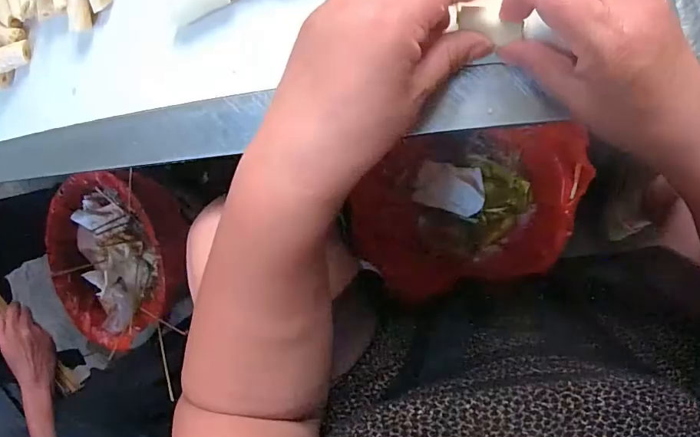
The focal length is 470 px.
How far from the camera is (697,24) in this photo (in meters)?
0.219

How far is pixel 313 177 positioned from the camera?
0.215 m

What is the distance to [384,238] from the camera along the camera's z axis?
0.573 m

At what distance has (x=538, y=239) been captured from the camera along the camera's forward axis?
1.783ft

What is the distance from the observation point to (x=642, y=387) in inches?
9.03

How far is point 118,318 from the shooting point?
661 millimetres

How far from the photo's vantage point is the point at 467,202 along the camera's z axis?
1.803 feet

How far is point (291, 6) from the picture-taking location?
279 millimetres
